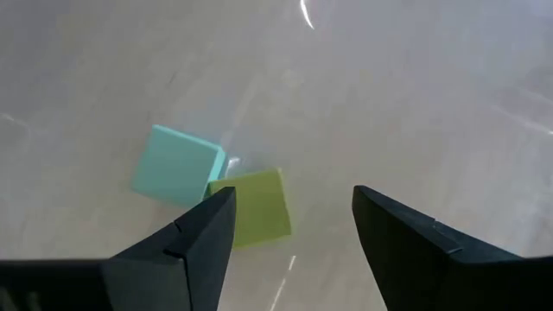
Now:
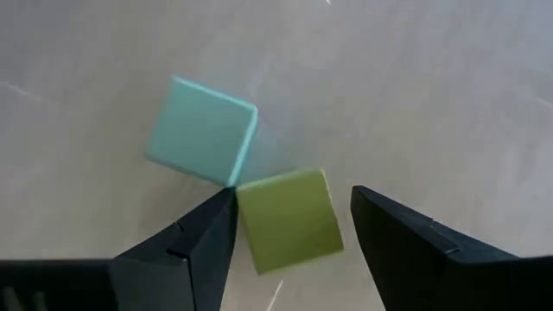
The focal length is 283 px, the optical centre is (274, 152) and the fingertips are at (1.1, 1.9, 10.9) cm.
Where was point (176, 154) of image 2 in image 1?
[155, 186]
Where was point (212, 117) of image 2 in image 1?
[184, 156]
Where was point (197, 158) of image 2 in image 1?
[172, 189]
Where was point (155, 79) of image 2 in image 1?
[138, 124]
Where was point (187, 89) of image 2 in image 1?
[163, 134]
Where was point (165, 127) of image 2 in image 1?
[145, 165]
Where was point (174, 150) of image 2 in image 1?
[153, 183]
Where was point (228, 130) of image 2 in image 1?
[198, 166]
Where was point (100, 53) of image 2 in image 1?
[91, 101]
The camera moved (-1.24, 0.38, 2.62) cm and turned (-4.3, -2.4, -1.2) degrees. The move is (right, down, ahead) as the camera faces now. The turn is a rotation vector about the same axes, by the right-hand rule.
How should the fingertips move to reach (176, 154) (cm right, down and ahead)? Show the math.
Match in image 1: (155, 186)
Lens distortion: small
With the camera's turn undone = (155, 186) rotated by (4.3, 2.4, 1.2) degrees = (169, 162)
Parallax in y = 162 − 154 = 8 px, too small to triangulate
Depth ≈ 9.7 cm
Right of the camera = (x − centre x) × depth / focal length = (176 − 274) × 9.7 / 283 = -3.4 cm
Down from the camera = (y − centre y) × depth / focal length = (154 − 152) × 9.7 / 283 = 0.1 cm
From the fingertips = (right, down, depth) − fingertips = (-3.4, 0.1, 9.7) − (1.1, 1.9, 10.9) = (-4.5, -1.8, -1.2) cm
Between the fingers? no
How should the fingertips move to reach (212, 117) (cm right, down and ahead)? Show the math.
Match in image 1: (184, 156)
Lens distortion: small
With the camera's turn undone = (184, 156) rotated by (4.3, 2.4, 1.2) degrees = (197, 133)
Parallax in y = 133 − 117 = 16 px
Pixels from centre = 133 − 152 = -19 px
Depth = (focal length × move down − pixels from centre × move ahead) / parallax = (283 × 0.38 − (-19) × 2.62) / 16 = (107.54 − (-49.78)) / 16 = 157.32 / 16 = 9.8 cm
Right of the camera = (x − centre x) × depth / focal length = (212 − 274) × 9.8 / 283 = -2.1 cm
Down from the camera = (y − centre y) × depth / focal length = (117 − 152) × 9.8 / 283 = -1.2 cm
From the fingertips = (right, down, depth) − fingertips = (-2.1, -1.2, 9.8) − (1.1, 1.9, 10.9) = (-3.2, -3.1, -1.1) cm
Between the fingers? no
